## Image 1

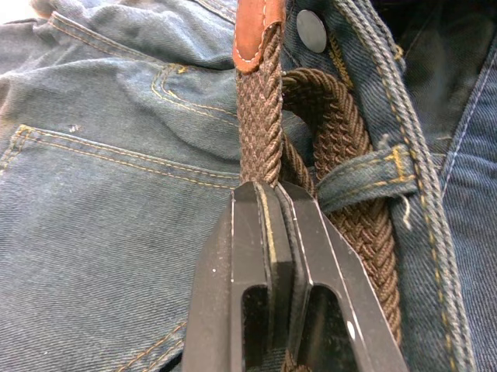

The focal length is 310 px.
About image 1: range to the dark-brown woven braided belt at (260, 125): 96 mm
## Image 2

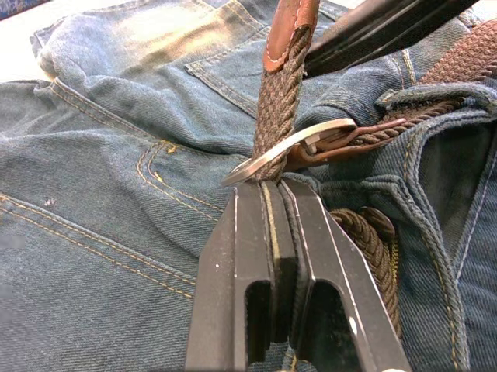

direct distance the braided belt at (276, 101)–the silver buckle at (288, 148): 16 mm
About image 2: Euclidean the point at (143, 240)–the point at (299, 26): 125 mm
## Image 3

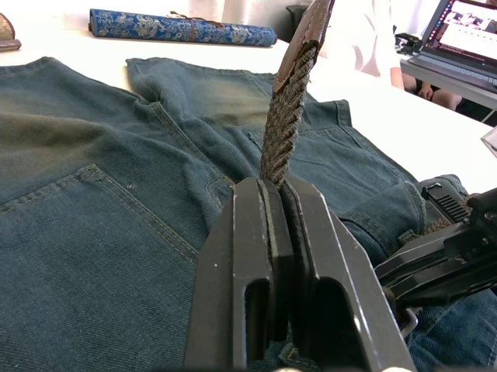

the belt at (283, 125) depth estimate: 99 mm
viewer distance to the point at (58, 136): 258 mm
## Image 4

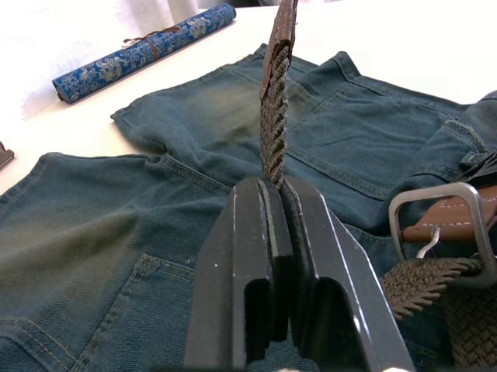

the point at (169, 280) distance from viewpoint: 220 mm
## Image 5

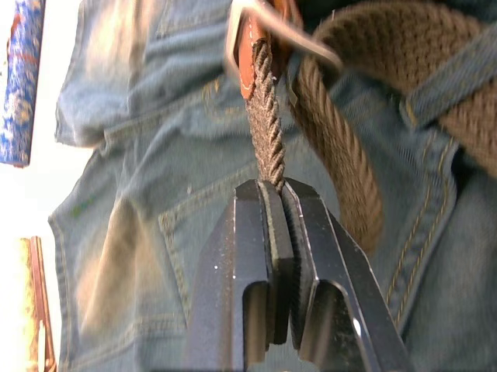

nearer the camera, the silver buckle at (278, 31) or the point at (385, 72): The silver buckle at (278, 31)
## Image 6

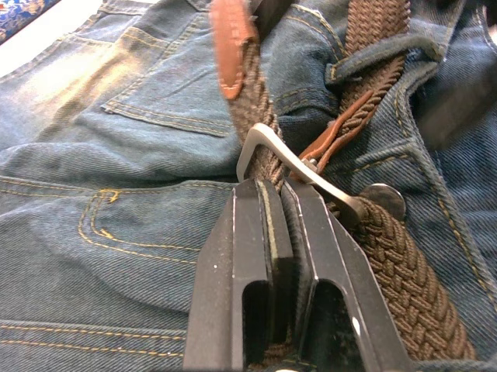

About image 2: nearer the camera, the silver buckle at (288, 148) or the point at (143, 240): The silver buckle at (288, 148)
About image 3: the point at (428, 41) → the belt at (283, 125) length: 1519 mm
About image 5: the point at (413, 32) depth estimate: 117 mm
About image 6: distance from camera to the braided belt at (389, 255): 81 mm
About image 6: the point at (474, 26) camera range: 159 mm
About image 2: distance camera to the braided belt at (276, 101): 94 mm
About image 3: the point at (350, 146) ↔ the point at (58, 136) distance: 322 mm
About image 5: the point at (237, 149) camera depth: 203 mm
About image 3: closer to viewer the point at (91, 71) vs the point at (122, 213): The point at (122, 213)
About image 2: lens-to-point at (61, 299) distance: 146 mm
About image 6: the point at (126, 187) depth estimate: 175 mm
